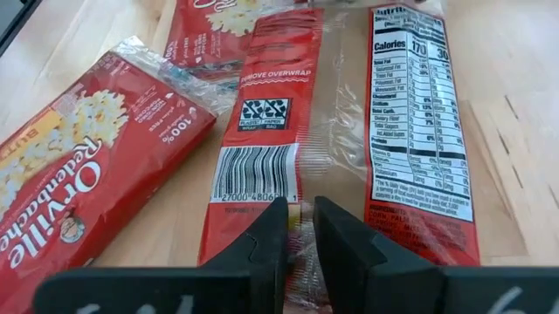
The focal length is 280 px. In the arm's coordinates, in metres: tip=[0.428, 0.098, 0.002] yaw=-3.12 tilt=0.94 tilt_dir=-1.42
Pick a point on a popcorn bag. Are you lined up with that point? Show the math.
Popcorn bag: at (330, 125)
Going straight down, the gripper lands at: (304, 206)
Offset right in the image ≈ 0.014 m
Offset up in the image ≈ 0.035 m
Image right, in the arm's axes = (cos(yaw), sin(yaw)) = (cos(-3.12), sin(-3.12)) = (-1.000, -0.022)
Image up, in the arm's axes = (-sin(yaw), cos(yaw)) = (0.022, -1.000)
Move = offset right * image right + offset up * image up = 0.014 * (-1.000, -0.022) + 0.035 * (0.022, -1.000) = (-0.013, -0.035) m
Target = tip + move = (0.428, 0.098) + (-0.013, -0.035) = (0.415, 0.063) m
Length of the move = sqrt((-0.013)^2 + (-0.035)^2) = 0.037 m
Lined up (within 0.02 m)? 0.037 >= 0.02, so no
